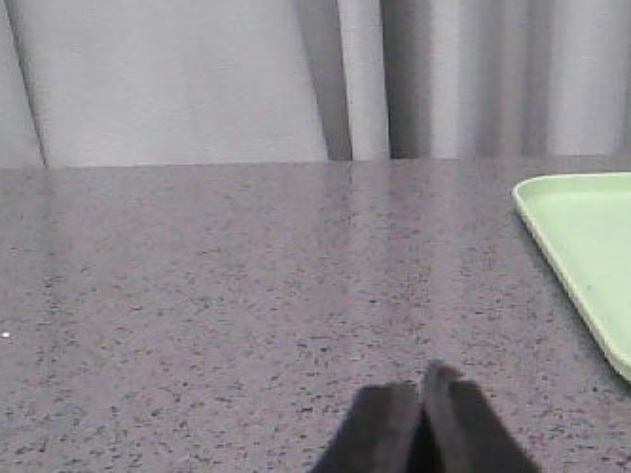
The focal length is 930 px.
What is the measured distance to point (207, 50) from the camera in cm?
64.3

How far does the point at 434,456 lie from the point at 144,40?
57.8 cm

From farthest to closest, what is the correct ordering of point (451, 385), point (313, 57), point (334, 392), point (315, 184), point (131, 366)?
point (313, 57) > point (315, 184) > point (131, 366) > point (334, 392) > point (451, 385)

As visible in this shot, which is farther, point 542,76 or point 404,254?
point 542,76

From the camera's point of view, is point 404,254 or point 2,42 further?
point 2,42

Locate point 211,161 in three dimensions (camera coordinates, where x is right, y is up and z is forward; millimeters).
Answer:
(-73, 53, 671)

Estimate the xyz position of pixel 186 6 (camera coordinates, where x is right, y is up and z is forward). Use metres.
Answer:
(-0.085, 0.154, 0.633)

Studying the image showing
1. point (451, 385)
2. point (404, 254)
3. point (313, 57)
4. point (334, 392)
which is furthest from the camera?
point (313, 57)

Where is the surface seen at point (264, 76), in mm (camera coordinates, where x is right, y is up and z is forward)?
(-35, 110, 648)

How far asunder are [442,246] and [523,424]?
18.2cm

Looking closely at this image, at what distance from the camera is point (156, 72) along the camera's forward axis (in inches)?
25.64

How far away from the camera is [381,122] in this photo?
0.663 m

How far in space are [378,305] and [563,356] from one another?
0.091 meters

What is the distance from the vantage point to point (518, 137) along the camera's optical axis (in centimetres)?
68.4

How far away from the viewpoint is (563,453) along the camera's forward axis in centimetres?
29.5

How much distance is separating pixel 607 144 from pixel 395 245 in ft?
0.827

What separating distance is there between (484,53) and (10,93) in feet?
1.072

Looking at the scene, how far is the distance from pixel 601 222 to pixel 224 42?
28.8 cm

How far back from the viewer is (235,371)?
36.5 centimetres

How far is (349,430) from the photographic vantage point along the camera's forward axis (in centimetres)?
10.5

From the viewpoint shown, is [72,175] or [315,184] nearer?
[315,184]

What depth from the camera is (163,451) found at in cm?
31.4

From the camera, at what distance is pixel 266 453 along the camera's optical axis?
30.8 cm
